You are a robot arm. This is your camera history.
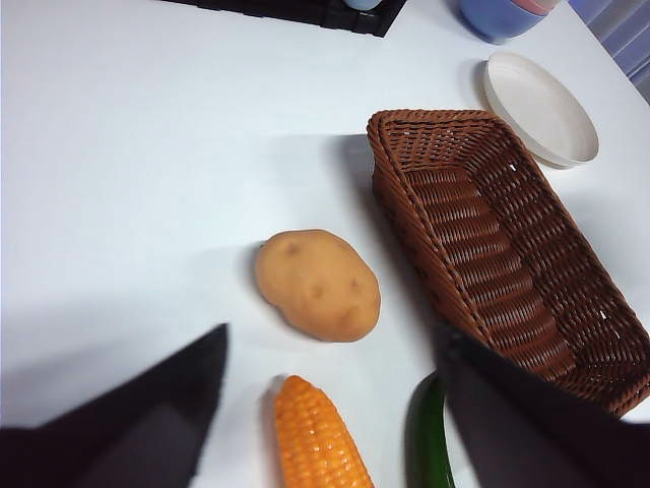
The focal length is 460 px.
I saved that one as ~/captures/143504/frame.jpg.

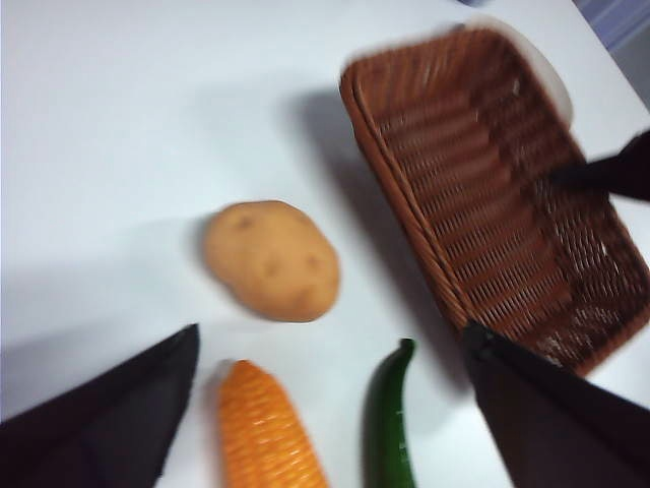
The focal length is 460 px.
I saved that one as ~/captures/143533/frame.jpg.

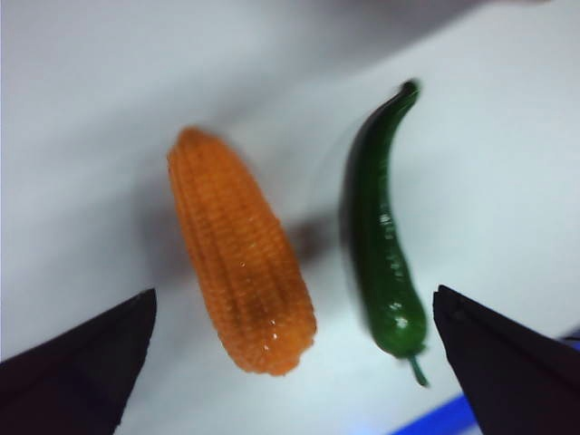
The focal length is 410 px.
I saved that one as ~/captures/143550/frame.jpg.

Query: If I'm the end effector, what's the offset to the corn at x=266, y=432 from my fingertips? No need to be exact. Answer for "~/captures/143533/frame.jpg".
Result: Left 0.03 metres, down 0.09 metres, forward 0.07 metres.
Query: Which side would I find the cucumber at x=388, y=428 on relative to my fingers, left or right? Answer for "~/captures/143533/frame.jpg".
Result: Right.
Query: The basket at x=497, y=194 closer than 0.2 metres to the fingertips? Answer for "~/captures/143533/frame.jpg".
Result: No.
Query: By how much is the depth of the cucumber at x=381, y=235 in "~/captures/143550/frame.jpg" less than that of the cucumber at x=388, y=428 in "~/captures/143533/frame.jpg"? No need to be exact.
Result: 0.06 metres.
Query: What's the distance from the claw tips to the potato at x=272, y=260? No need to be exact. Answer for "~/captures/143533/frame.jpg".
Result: 0.14 metres.
